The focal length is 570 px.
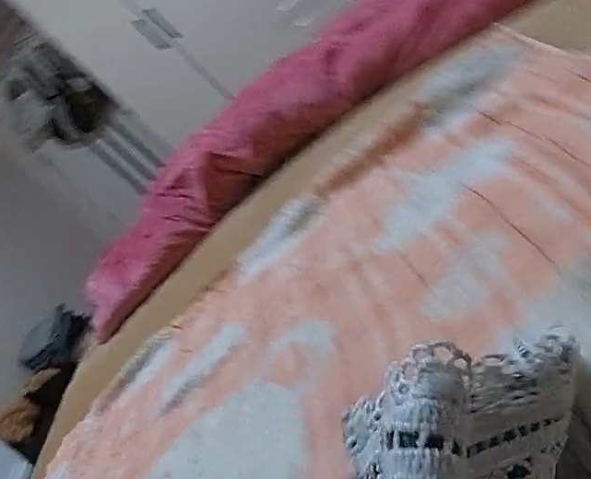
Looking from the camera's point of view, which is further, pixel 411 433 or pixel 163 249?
pixel 163 249

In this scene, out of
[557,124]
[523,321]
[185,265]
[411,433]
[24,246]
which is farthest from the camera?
[24,246]

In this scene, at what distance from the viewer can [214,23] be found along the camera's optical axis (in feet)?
8.62

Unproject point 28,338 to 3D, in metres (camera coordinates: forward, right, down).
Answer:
(2.568, -1.345, 0.402)

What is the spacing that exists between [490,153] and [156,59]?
2.56m

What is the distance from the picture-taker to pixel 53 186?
141.06 inches

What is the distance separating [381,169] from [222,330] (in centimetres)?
25.1

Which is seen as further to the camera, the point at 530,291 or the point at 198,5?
the point at 198,5

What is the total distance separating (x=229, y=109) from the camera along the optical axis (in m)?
1.14

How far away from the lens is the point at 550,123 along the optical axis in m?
0.41

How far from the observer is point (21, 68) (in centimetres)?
320.7

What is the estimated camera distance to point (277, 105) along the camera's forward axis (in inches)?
41.26

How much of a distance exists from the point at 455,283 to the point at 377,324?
0.221 feet

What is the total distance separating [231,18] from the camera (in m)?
2.61

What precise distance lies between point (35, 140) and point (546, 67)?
353.8 cm

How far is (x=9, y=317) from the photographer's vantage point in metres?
2.64

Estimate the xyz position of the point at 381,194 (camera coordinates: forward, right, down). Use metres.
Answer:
(0.565, 0.084, -0.045)

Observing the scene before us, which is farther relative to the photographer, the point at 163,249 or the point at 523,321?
the point at 163,249

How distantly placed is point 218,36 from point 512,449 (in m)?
2.77

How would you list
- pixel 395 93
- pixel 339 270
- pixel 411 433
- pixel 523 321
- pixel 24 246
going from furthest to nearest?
pixel 24 246
pixel 395 93
pixel 339 270
pixel 523 321
pixel 411 433

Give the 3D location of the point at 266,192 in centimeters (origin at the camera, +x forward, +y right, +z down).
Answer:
(103.5, -5.3, -8.6)

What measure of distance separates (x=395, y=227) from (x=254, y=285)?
0.23 metres

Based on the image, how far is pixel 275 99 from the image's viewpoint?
3.459 feet
